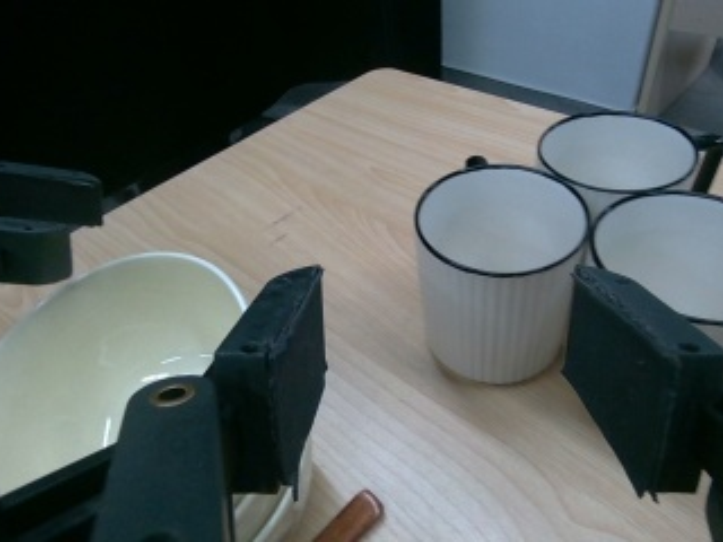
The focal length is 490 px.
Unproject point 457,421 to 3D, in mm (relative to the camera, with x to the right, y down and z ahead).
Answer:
(53, 83, 267)

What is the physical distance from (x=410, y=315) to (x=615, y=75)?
4.648 feet

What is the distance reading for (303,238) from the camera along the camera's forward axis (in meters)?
0.403

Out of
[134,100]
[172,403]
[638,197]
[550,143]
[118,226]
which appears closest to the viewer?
[172,403]

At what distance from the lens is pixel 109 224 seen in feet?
1.512

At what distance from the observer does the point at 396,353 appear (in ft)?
1.005

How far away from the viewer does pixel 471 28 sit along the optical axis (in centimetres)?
164.2

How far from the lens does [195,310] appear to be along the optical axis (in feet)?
0.728

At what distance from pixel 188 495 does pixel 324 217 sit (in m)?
0.374

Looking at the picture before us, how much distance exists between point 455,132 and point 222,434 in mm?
468

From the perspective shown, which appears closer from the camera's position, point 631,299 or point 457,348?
point 631,299

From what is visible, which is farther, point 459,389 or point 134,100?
point 134,100

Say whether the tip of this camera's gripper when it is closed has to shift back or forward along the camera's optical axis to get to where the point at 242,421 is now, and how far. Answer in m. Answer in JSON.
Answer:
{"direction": "back", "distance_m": 0.039}

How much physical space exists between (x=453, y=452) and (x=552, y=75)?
1.576 metres

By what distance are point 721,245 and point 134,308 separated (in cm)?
27.6

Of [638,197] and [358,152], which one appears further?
[358,152]

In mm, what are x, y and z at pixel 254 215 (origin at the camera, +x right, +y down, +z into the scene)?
(-92, -48, 436)

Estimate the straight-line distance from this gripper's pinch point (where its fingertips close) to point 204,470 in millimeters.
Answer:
69

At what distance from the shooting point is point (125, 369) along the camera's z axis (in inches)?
9.38

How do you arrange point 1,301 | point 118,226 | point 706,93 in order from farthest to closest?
1. point 706,93
2. point 118,226
3. point 1,301

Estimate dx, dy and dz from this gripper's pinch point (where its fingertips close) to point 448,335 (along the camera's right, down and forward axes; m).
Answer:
(0.028, 0.028, 0.149)

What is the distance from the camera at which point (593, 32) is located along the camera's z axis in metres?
1.361

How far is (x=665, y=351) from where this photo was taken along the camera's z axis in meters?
0.065

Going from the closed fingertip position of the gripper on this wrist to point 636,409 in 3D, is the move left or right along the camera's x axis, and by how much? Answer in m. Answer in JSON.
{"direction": "right", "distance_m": 0.024}

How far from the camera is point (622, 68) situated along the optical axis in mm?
1359

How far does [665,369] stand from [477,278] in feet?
0.493

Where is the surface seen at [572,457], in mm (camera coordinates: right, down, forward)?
(108, 95, 241)
